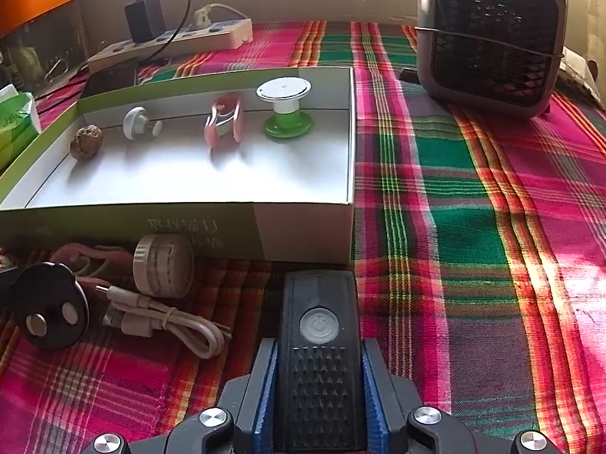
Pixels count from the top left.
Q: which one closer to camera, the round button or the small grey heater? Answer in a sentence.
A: From the camera's viewpoint, the closer of the round button and the small grey heater is the round button.
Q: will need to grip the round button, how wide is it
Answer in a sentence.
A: The real-world width of the round button is close to 1.3 centimeters.
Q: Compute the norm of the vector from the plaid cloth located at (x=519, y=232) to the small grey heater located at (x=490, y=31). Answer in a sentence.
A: A straight line from the plaid cloth to the small grey heater would be 15.4 centimeters long.
